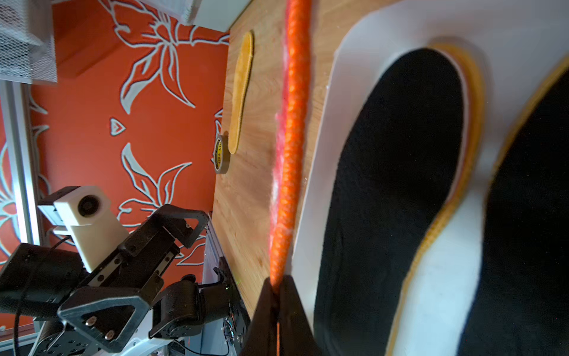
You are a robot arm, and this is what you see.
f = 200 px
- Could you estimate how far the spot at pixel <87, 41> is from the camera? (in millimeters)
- It's roughly 451 millimeters from the lens.
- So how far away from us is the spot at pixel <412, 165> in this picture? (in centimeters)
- Its depth is about 12.3 centimeters.
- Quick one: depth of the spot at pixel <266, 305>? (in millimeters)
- The depth is 74 millimeters.
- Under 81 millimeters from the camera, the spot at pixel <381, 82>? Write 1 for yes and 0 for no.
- 0
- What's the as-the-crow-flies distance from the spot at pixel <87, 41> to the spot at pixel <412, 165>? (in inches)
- Just about 26.4 inches.
